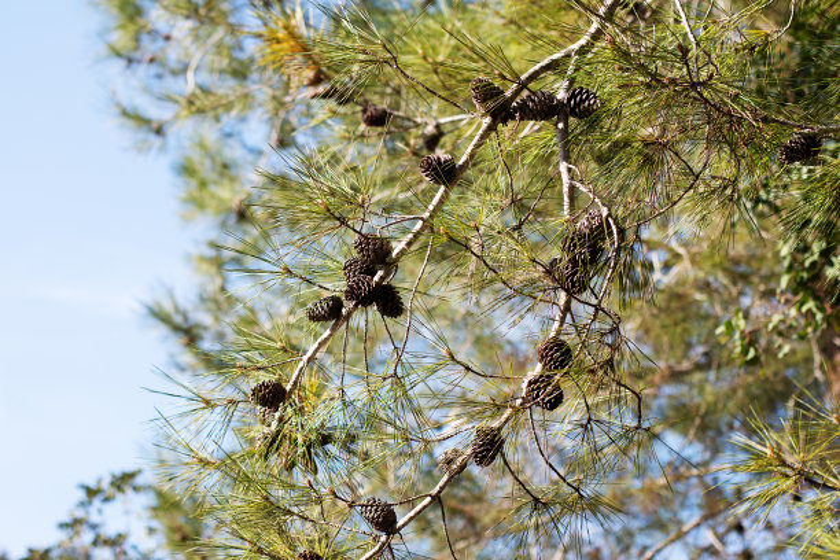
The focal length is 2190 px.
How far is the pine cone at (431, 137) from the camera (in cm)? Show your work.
Edges: (439, 123), (424, 149)
Real size ≈ 5.8 cm
Size in pixels = √((439 − 424)² + (149 − 123)²) = 30 px
Depth = focal length × real size / size in pixels = 2190 × 5.8 / 30 = 423.4 cm
